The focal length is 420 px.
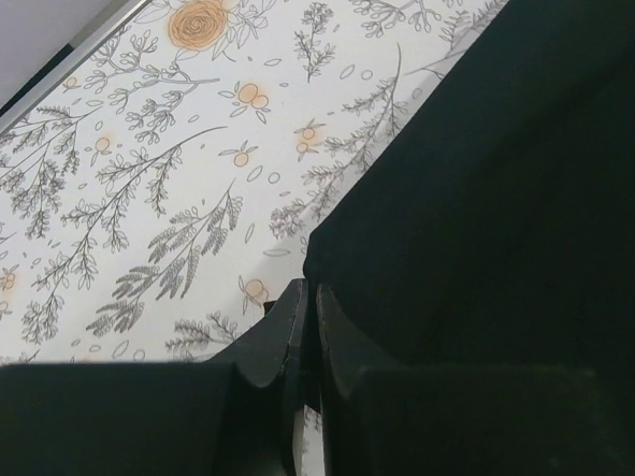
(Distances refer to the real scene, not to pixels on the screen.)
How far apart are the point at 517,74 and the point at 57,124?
26.0 cm

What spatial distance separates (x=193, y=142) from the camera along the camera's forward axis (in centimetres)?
24.3

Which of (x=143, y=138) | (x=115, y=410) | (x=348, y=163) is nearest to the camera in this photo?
(x=115, y=410)

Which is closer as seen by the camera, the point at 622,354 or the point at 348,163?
the point at 622,354

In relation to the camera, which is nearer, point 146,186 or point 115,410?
point 115,410

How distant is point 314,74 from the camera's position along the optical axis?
9.56 inches

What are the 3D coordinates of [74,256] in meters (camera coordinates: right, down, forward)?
(-0.137, 0.010, 0.235)

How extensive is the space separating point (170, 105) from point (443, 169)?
0.557ft

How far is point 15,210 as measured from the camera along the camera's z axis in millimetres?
249

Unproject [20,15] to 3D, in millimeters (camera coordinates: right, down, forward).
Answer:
(-177, -133, 248)

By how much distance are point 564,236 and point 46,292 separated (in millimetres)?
260

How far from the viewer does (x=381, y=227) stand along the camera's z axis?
0.545ft

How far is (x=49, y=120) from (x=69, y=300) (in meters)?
0.118

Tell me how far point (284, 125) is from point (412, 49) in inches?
3.31

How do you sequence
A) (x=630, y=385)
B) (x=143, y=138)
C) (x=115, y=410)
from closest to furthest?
(x=115, y=410) → (x=630, y=385) → (x=143, y=138)

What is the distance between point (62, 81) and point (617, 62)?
11.98 inches

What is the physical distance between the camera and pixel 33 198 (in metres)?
0.249

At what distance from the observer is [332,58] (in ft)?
0.801

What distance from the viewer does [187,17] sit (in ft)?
0.877

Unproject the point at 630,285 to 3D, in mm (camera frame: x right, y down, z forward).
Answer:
(121, 18, 162)

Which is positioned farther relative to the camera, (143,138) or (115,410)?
(143,138)

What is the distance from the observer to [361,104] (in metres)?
0.234

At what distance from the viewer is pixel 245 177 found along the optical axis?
232mm
